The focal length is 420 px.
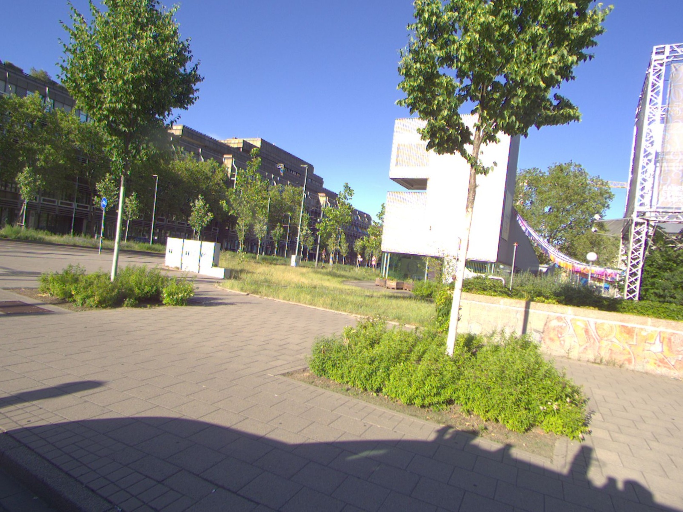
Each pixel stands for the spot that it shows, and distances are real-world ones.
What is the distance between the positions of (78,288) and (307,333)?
427 centimetres

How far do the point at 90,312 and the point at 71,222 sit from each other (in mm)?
74104

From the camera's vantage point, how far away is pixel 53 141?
175ft

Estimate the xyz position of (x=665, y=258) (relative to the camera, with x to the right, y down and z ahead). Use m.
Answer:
(10.78, 0.10, 13.99)

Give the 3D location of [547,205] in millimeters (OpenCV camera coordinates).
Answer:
(31883, -7564, 65534)

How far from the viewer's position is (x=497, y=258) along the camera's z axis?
31.6 m

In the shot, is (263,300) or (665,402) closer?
(665,402)

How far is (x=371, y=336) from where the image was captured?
5.63 meters

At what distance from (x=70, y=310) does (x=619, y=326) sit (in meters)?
9.62

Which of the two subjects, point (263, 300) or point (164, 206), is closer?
point (263, 300)

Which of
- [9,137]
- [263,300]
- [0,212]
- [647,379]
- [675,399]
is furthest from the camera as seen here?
[0,212]

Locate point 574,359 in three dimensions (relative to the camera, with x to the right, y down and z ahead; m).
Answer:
(4.35, 1.85, 7.81)

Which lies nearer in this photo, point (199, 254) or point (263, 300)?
point (263, 300)

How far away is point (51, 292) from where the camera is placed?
8400mm

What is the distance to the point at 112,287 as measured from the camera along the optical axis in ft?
25.4

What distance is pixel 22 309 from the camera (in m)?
6.76

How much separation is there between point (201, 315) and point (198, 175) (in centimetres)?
6894

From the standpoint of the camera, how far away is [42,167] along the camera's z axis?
162 feet

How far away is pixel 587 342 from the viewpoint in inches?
305

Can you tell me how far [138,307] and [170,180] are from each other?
7159cm

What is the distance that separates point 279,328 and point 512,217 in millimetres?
32696

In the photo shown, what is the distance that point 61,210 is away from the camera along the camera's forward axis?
209 ft

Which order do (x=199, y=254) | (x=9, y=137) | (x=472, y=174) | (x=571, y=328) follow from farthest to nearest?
(x=9, y=137)
(x=199, y=254)
(x=571, y=328)
(x=472, y=174)
